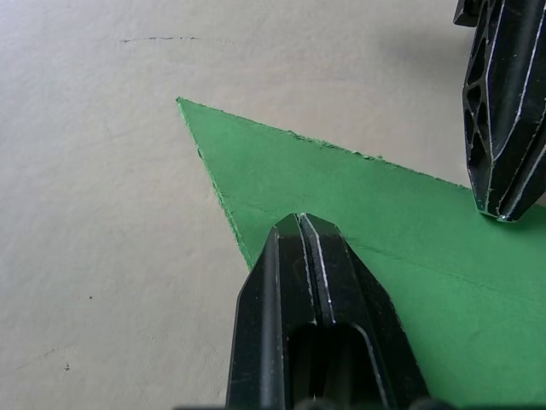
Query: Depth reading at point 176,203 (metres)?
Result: 0.108 m
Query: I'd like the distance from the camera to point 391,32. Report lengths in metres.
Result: 0.142 m
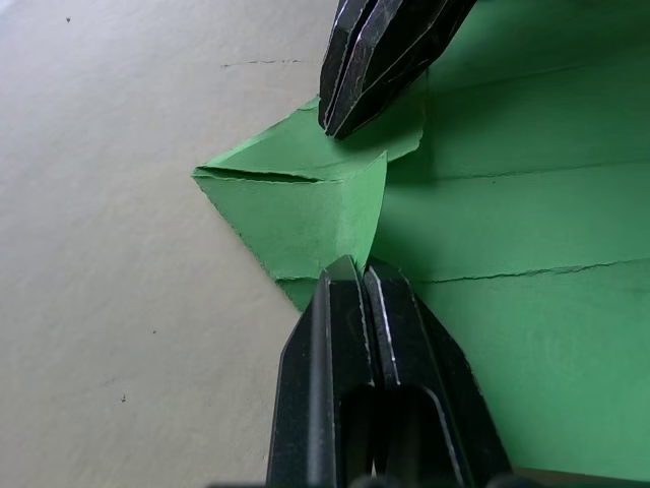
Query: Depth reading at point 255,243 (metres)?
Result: 0.121 m
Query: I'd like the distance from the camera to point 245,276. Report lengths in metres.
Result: 0.119 m
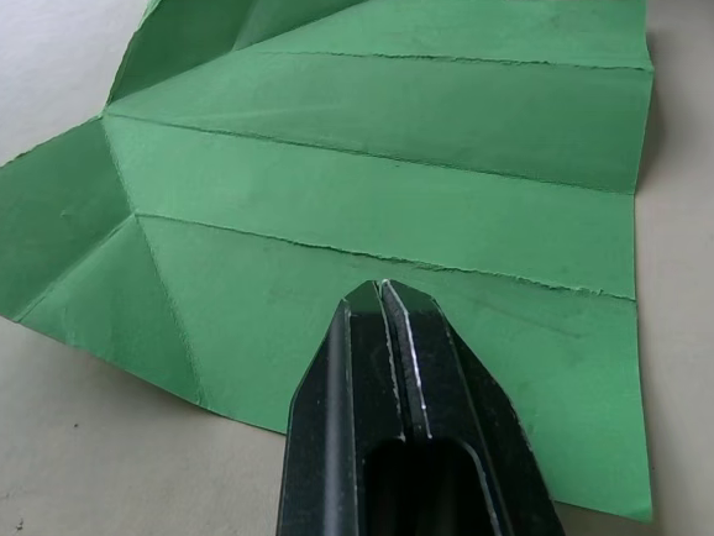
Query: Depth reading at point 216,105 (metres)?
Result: 0.140 m
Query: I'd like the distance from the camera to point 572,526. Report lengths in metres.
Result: 0.081 m
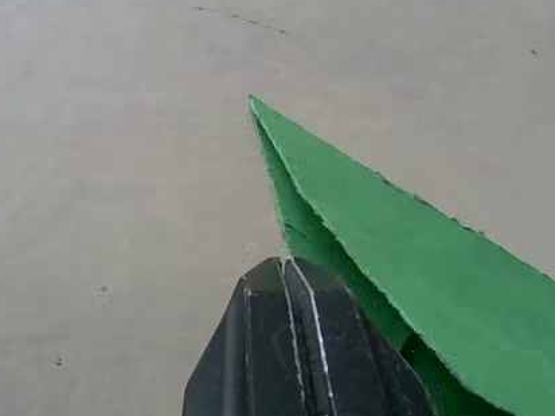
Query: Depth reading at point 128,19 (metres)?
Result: 0.142 m
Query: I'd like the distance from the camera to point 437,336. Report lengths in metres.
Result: 0.095 m
